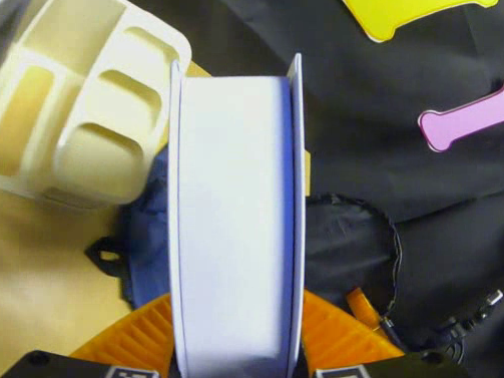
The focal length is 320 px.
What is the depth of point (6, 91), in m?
0.349
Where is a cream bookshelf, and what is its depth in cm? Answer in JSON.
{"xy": [83, 91], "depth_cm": 28.4}
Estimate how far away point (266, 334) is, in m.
0.084
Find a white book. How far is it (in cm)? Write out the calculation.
Pixel: (233, 232)
Edge pixels: (168, 257), (304, 257)
Span in pixels = 304 - 168 = 136 px
Real span ≈ 4.0 cm
Depth = focal length * real span / span in pixels = 320 * 4.0 / 136 = 9.4 cm
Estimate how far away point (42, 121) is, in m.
0.381
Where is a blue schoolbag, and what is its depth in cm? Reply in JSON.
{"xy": [148, 242], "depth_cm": 43.6}
